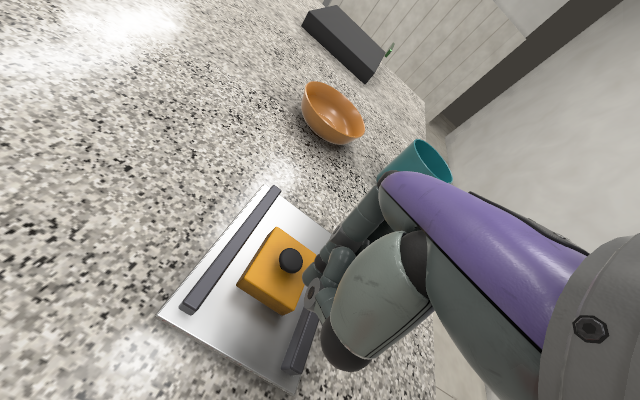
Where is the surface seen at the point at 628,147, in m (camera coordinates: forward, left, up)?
(1.827, -2.250, 0.383)

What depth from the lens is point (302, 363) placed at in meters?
0.19

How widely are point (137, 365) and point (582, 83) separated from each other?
391.0 cm

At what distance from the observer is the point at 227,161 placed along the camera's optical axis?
0.28m

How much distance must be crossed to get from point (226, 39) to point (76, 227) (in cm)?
36.8

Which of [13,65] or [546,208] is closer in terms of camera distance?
[13,65]

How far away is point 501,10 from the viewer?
3.10m

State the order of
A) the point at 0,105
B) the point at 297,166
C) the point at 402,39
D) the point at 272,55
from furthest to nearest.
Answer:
the point at 402,39, the point at 272,55, the point at 297,166, the point at 0,105

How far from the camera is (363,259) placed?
8.7 centimetres

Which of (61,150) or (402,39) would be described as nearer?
(61,150)

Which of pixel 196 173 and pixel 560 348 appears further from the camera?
pixel 196 173

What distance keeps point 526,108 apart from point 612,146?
1.34 meters

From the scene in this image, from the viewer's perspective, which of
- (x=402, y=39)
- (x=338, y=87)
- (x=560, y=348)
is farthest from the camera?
(x=402, y=39)

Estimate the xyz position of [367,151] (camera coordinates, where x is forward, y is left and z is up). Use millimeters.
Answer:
(486, -92, 94)

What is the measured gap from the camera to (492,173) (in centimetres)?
281.4

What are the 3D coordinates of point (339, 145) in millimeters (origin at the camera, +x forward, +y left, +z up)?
(438, -34, 95)

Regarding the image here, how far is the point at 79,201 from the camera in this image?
0.18 m

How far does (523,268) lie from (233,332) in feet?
0.64

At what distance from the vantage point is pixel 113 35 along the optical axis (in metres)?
0.28

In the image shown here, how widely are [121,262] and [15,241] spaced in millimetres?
56

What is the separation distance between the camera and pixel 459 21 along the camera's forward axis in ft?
10.57

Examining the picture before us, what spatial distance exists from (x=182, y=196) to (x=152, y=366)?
132 millimetres

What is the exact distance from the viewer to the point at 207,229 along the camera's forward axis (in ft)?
0.75
